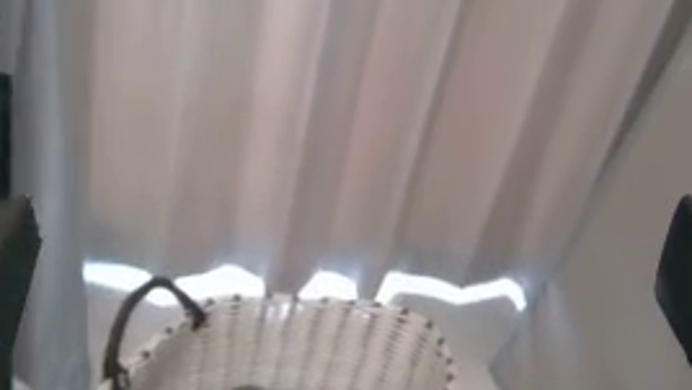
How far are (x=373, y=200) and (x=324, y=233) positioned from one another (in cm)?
11.8

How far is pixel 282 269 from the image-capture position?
164.9cm

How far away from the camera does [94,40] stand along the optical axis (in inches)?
51.80

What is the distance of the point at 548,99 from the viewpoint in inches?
62.48

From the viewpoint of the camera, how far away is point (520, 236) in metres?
1.796

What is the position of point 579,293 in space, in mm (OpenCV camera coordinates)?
(410, 175, 1491)

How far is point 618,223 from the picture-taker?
142.7 cm

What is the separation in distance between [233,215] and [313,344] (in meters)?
0.662

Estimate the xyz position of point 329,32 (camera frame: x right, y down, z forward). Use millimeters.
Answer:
(-29, -265, 1387)

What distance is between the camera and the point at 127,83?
1.373 m

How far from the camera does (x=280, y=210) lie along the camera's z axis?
157.8 centimetres

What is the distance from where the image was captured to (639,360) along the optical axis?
135.1 centimetres

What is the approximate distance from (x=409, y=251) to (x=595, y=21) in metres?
0.567

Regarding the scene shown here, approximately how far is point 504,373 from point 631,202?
43.9cm

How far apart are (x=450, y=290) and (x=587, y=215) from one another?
0.420 metres

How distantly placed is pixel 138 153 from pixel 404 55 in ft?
1.609

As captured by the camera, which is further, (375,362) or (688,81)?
(688,81)

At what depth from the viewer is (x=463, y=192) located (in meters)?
1.672

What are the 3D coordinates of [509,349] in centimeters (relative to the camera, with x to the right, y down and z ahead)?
(32.1, 30.6, 164.9)

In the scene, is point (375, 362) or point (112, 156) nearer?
point (375, 362)
